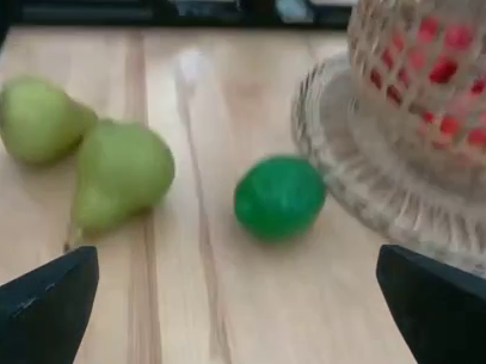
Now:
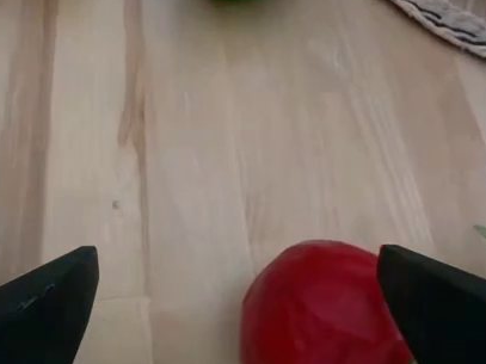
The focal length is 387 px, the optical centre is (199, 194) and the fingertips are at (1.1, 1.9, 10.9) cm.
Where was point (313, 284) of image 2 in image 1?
out of view
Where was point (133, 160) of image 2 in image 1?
out of view
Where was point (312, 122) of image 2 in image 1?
[344, 329]
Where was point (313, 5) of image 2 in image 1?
[329, 238]
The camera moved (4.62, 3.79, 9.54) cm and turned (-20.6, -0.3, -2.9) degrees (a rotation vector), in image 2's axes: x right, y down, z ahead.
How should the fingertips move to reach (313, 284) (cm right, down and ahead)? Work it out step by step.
Match in image 1: out of view, so can't triangulate
Depth by eye ~ 12.3 cm
Right of the camera = (x - centre x) * depth / focal length = (313 - 199) * 12.3 / 387 = 3.6 cm
Down from the camera = (y - centre y) * depth / focal length = (284 - 194) * 12.3 / 387 = 2.9 cm
From the fingertips = (right, down, depth) - fingertips = (3.6, 2.9, 12.3) - (1.1, 1.9, 10.9) = (2.5, 1.0, 1.4) cm
Is that point where the fingertips would close? maybe
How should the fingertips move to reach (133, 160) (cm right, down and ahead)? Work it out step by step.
Match in image 1: out of view, so can't triangulate
Depth by eye ~ 18.8 cm
Right of the camera = (x - centre x) * depth / focal length = (133 - 199) * 18.8 / 387 = -3.2 cm
Down from the camera = (y - centre y) * depth / focal length = (160 - 194) * 18.8 / 387 = -1.7 cm
From the fingertips = (right, down, depth) - fingertips = (-3.2, -1.7, 18.8) - (1.1, 1.9, 10.9) = (-4.3, -3.6, 7.9) cm
Is that point where the fingertips would close? no
